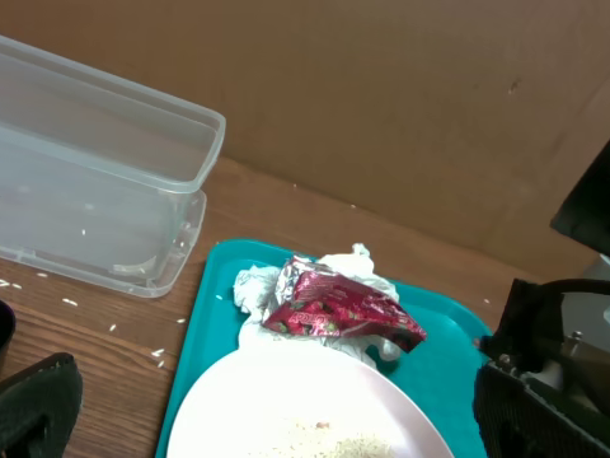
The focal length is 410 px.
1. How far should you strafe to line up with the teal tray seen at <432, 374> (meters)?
right 0.135 m
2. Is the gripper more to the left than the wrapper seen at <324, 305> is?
yes
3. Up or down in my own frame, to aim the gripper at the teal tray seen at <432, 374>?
down
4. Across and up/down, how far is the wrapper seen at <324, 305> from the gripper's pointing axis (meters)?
right 0.036 m, down 0.131 m
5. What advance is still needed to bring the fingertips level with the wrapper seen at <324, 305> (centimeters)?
20.5 cm
